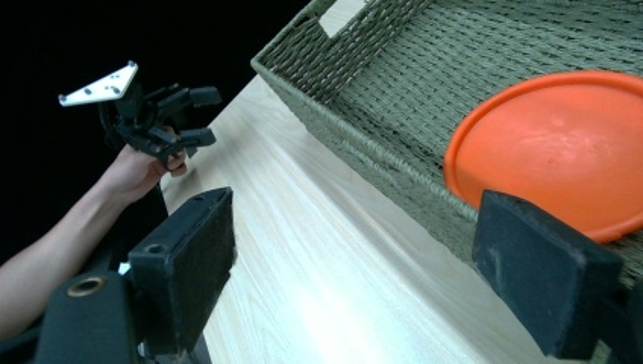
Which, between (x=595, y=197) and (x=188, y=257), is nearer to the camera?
(x=188, y=257)

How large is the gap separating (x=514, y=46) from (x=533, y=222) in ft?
1.044

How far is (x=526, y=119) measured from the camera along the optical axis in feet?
0.864

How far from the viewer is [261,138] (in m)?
0.496

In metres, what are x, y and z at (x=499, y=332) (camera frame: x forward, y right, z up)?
(0.218, 0.119, -0.101)

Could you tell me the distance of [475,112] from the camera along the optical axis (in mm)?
285

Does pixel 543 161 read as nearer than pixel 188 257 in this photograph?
No

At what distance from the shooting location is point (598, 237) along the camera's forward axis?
0.654 feet

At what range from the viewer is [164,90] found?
475mm

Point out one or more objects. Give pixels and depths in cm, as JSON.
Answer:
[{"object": "bare table", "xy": [319, 273], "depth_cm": 32.0}]

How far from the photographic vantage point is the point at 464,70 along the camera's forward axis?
34.2 centimetres

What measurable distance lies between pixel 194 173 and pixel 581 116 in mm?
514

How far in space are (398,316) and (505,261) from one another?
19.5 centimetres

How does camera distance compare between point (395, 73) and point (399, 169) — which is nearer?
point (399, 169)

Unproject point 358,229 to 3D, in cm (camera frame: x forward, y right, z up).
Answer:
(32.0, 3.6, -4.6)

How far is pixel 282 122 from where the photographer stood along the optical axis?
1.597 feet

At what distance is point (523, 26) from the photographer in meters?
0.328

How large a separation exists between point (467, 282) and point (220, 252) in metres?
0.215
